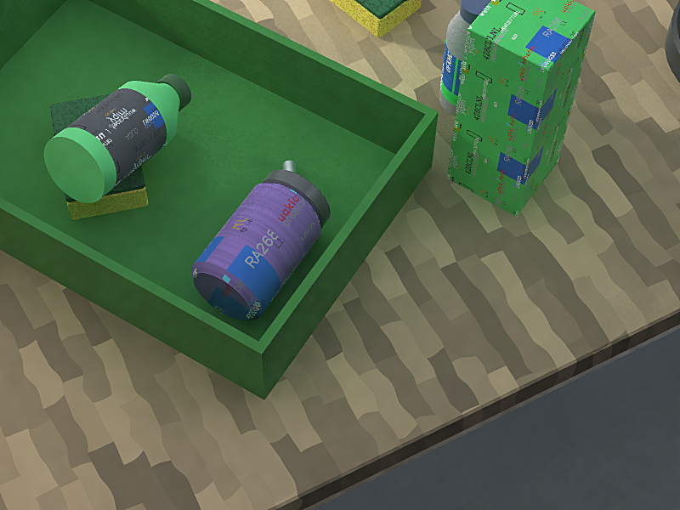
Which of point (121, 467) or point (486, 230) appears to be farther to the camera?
point (486, 230)

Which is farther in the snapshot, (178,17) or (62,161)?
(178,17)

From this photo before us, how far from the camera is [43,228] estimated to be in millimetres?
1087

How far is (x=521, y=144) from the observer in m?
1.111

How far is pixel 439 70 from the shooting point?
1.271m

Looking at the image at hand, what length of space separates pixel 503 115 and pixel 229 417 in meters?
0.312

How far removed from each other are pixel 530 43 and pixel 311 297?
0.248 metres

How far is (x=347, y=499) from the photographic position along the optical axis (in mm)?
442

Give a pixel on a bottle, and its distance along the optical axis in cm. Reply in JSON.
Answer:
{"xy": [116, 137], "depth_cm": 109.9}

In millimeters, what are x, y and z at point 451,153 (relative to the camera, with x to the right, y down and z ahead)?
(92, -84, 1177)

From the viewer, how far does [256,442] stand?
1078 mm

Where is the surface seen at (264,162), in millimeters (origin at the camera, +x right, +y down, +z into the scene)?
(-64, -78, 1211)

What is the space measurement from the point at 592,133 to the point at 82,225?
441mm

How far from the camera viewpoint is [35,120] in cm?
123.1

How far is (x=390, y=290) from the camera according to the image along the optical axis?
115.0cm

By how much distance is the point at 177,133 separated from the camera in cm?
122.5

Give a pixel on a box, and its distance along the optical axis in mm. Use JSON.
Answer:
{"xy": [517, 97], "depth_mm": 1071}

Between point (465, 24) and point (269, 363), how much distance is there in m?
0.323
